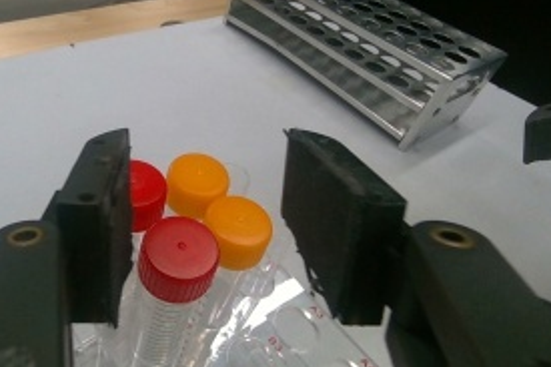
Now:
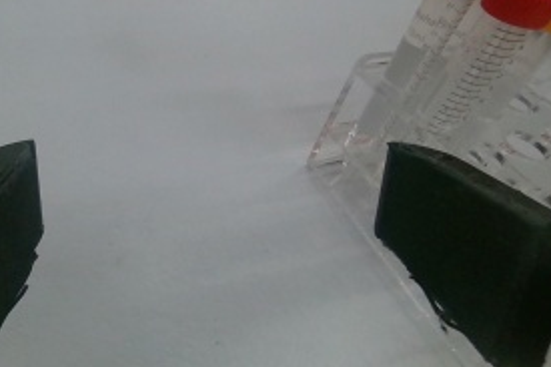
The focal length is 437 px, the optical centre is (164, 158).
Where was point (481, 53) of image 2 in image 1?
[154, 312]
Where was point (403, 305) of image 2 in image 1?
out of view
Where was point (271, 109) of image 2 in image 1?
hidden
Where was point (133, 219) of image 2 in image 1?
out of view
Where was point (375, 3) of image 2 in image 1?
[171, 82]
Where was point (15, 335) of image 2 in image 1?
out of view
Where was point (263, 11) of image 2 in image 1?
[44, 117]
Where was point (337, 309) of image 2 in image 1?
out of view
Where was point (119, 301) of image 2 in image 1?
out of view
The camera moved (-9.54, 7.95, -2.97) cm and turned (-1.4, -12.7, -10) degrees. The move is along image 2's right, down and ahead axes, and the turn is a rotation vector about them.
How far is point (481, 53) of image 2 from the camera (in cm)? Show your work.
Same point in image 1: (154, 312)
Lens distortion: small
Without the rotation = (154, 312) rotated by (1.4, 12.7, 10) degrees = (225, 306)
Disparity in x = 225 - 481 = -256 px
Pixels from centre = 225 - 164 = 61 px
Depth = (focal length * move right - pixels from centre * move ahead) / disparity = (437 * (-9.54) - 61 * (-2.97)) / (-256) = (-4168.98 - (-181.17)) / (-256) = -3987.81 / (-256) = 15.6 cm
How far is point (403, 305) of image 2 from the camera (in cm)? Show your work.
Same point in image 1: out of view, so can't triangulate
Depth by eye ≈ 19.7 cm
